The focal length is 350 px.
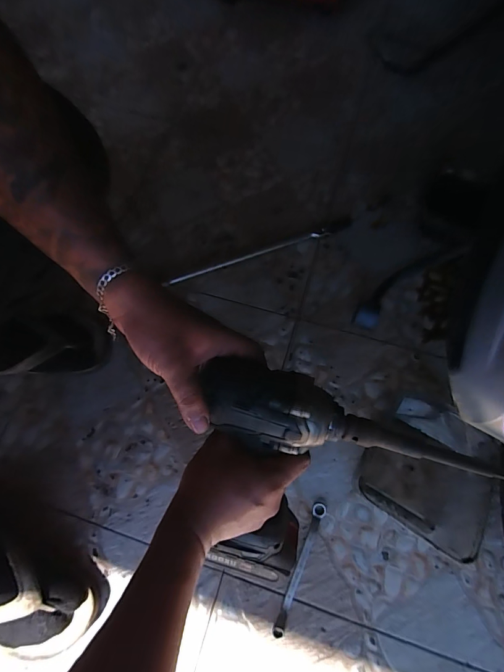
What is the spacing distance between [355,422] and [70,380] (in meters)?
0.489

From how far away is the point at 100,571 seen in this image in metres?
0.489

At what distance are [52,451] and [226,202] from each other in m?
0.545

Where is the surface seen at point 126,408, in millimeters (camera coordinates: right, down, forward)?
(-204, 118, 576)

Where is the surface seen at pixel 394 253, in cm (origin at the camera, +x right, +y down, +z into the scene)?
(25.8, -14.9, 63.9)

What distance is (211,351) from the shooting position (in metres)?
0.300

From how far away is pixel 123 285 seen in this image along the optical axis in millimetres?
263

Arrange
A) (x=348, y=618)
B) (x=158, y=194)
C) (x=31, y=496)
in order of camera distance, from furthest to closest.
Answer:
(x=158, y=194), (x=31, y=496), (x=348, y=618)

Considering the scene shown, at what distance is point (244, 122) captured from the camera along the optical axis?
0.772m

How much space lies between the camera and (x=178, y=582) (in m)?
0.265

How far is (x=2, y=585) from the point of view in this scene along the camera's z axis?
43.2 cm

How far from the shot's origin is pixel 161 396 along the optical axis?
0.582 m

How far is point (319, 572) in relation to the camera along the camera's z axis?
1.590ft

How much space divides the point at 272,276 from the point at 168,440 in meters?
0.336

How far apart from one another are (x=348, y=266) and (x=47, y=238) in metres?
0.510

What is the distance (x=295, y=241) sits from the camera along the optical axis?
66.7 centimetres

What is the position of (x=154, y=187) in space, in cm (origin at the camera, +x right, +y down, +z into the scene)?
(-20.3, -30.8, 73.3)

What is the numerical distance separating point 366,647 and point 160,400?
43.6 cm

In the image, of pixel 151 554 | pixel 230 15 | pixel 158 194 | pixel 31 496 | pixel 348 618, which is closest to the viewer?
pixel 151 554

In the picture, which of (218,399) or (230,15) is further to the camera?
(230,15)

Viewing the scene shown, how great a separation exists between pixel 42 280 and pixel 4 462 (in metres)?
0.288

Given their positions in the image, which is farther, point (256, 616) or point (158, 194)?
point (158, 194)

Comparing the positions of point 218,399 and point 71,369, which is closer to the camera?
point 218,399
